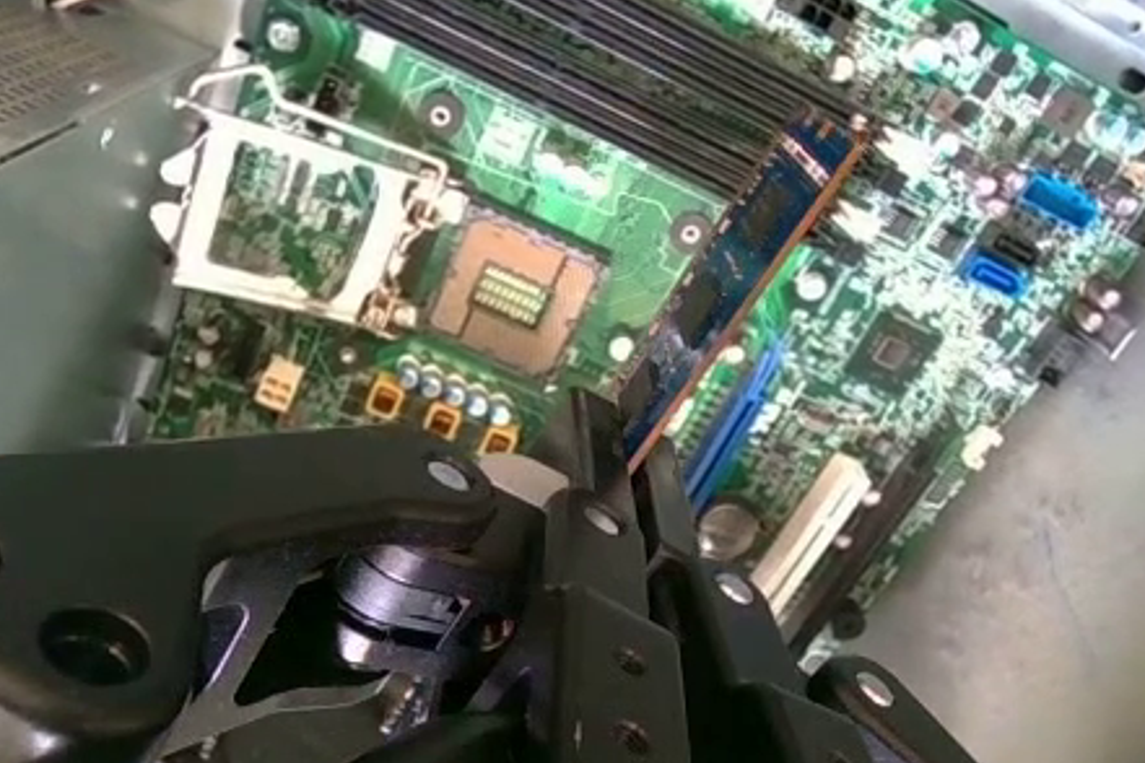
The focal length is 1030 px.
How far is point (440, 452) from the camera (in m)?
0.12
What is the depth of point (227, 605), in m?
0.09
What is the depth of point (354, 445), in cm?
11.0
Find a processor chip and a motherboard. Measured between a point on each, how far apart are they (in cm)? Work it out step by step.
Processor chip: at (517, 286), depth ≈ 29.5 cm
Motherboard: at (504, 107), depth ≈ 27.1 cm
Difference across the image ≈ 4.3 cm
Depth difference = 29.5 - 27.1 = 2.4 cm
Distance = sqrt(difference across the image^2 + depth difference^2) = sqrt(4.3^2 + 2.4^2) = 4.9 cm
